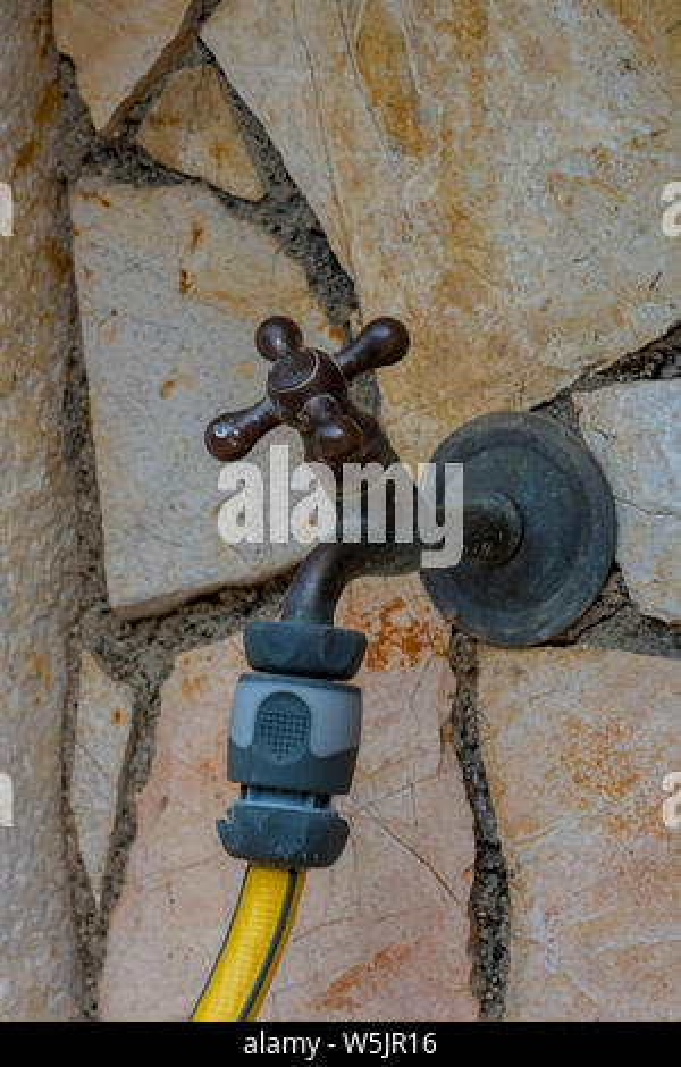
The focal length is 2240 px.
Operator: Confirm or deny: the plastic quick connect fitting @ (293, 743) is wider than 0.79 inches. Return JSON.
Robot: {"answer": true}
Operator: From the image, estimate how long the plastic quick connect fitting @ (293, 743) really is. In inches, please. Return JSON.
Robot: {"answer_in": 3}
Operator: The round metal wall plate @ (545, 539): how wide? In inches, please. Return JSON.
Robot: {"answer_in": 3}
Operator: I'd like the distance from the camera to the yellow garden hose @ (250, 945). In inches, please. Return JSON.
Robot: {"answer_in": 25}
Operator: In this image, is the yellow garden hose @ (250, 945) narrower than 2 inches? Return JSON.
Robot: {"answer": true}
